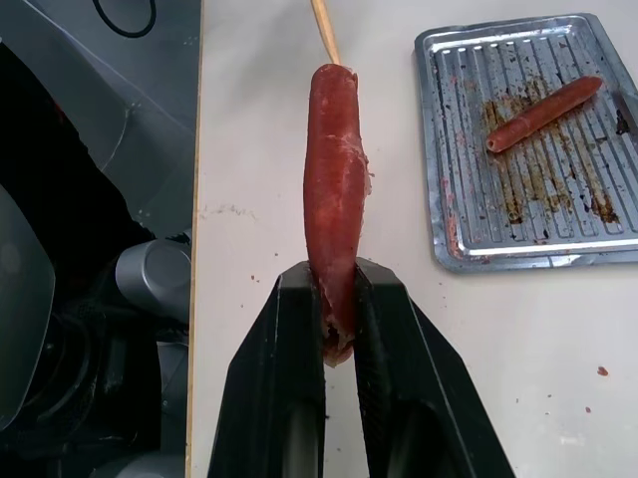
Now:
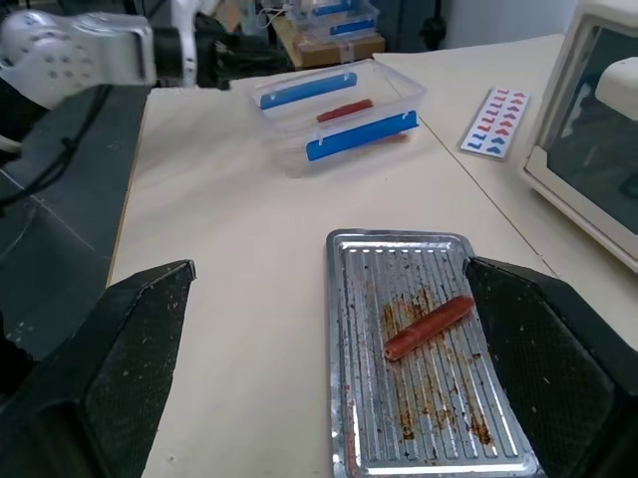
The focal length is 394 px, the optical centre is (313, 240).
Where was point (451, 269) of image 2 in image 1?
[570, 54]
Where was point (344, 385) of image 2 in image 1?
[442, 180]
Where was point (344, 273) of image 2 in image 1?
[437, 75]
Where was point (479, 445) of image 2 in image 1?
[601, 223]
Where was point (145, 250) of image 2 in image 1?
[227, 86]
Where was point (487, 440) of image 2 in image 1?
[611, 218]
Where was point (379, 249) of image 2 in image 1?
[478, 46]
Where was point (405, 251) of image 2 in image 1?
[510, 43]
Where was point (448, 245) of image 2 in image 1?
[567, 28]
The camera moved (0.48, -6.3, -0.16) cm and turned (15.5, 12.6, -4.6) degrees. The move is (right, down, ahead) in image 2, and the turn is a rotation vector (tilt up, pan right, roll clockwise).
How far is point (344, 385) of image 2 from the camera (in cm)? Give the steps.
In image 1: (442, 180)
Lens distortion: small
Without the rotation = (442, 180) rotated by (-15.5, -12.6, 4.6) degrees = (351, 295)
Disparity in y = 295 − 385 = -90 px
Pixels from centre = 295 − 240 = 55 px
Depth = (focal length × move down − pixels from centre × move ahead) / disparity = (394 × (-6.3) − 55 × (-0.16)) / (-90) = (-2482.2 − (-8.8)) / (-90) = -2473.4 / (-90) = 27.5 cm
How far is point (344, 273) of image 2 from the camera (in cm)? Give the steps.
In image 1: (437, 75)
Lens distortion: small
Without the rotation = (437, 75) rotated by (-15.5, -12.6, 4.6) degrees = (348, 200)
Disparity in y = 200 − 273 = -73 px
Pixels from centre = 200 − 240 = -40 px
Depth = (focal length × move down − pixels from centre × move ahead) / disparity = (394 × (-6.3) − (-40) × (-0.16)) / (-73) = (-2482.2 − 6.4) / (-73) = -2488.6 / (-73) = 34.1 cm
